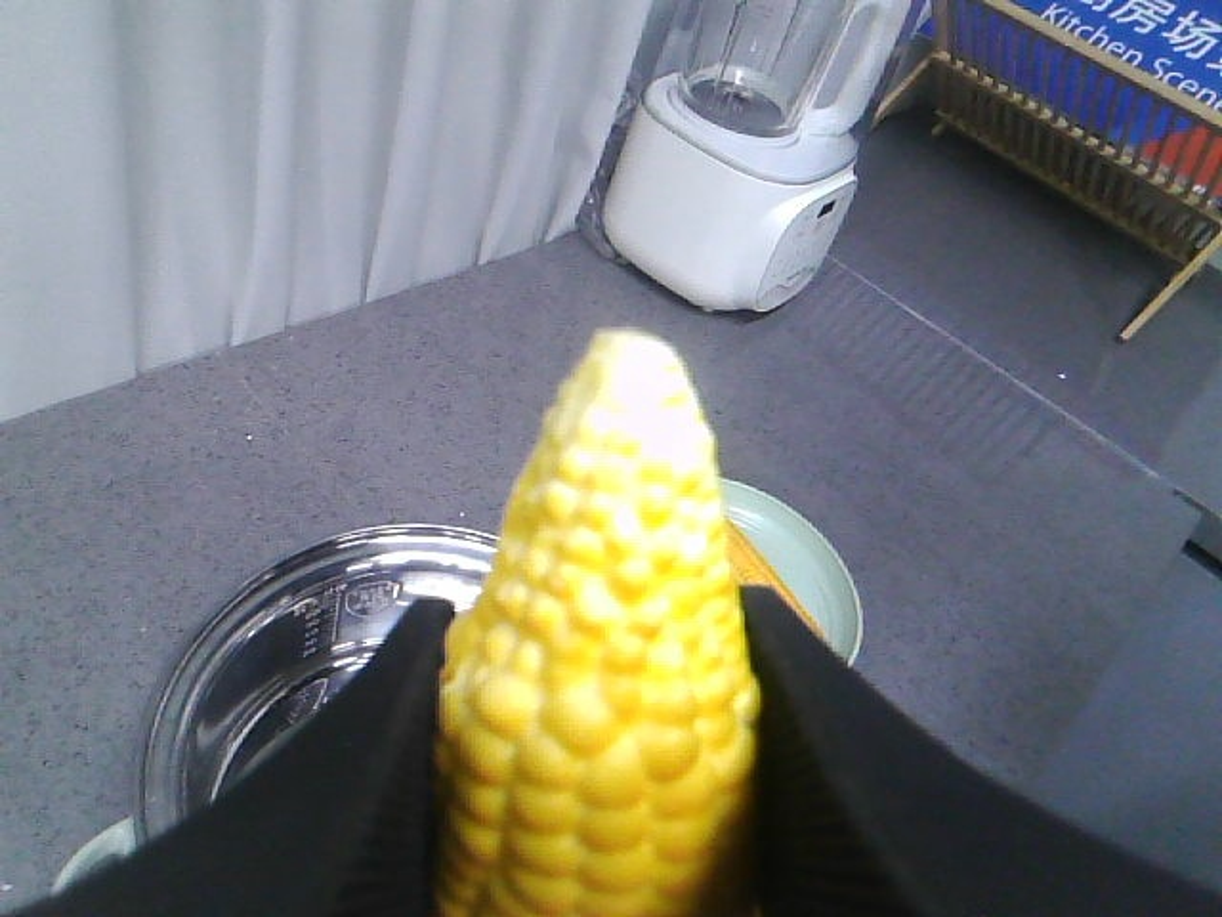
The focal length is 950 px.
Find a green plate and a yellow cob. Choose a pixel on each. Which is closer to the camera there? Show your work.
Green plate: pixel (804, 558), depth ≈ 72.6 cm
Yellow cob: pixel (600, 696), depth ≈ 9.2 cm
Compare the depths: 9.2 < 72.6
Answer: yellow cob
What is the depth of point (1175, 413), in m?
1.051
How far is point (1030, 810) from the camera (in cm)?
7.3
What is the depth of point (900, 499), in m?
0.831
